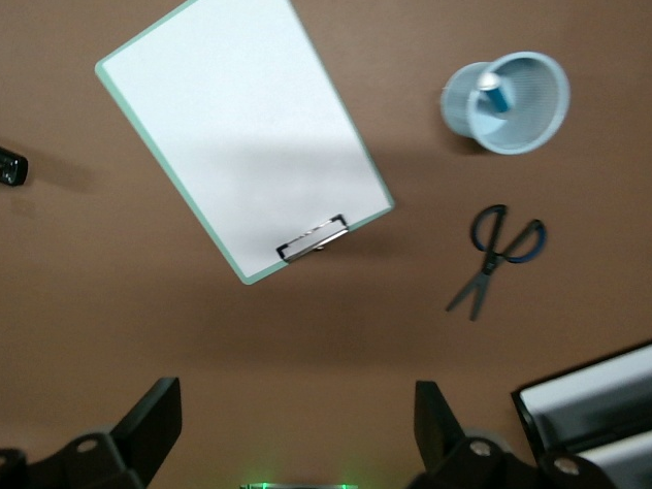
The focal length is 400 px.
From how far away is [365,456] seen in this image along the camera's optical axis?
633mm

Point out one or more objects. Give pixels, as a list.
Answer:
- pale blue mesh cup (508, 102)

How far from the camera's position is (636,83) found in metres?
0.446

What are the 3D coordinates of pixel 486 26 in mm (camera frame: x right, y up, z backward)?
(173, 236, -427)

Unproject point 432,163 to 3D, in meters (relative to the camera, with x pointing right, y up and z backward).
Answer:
(0.128, 0.097, -0.477)

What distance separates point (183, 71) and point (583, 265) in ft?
1.805

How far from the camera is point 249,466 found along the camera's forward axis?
641 millimetres

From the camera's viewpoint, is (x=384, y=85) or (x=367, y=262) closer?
(x=384, y=85)

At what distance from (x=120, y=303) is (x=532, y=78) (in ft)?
1.851

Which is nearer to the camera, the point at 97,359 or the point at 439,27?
the point at 439,27

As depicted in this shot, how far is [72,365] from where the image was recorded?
575 mm

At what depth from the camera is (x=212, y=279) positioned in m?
0.529

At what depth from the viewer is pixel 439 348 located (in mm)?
565

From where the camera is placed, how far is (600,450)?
18.73 inches

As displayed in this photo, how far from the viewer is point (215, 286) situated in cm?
53.2

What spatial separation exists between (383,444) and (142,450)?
58.4 cm

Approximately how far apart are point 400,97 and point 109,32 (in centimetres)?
32.6
